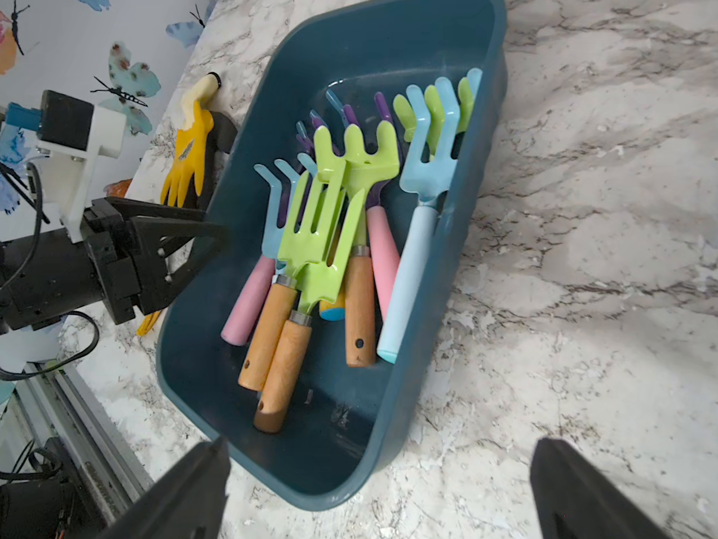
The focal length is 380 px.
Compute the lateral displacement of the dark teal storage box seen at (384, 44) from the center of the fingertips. right: 1.0 centimetres
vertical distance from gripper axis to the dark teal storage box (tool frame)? up: 9.0 centimetres
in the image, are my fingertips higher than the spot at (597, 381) no
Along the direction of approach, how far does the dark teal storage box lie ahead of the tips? approximately 33.4 centimetres
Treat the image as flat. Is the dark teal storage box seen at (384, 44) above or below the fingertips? above
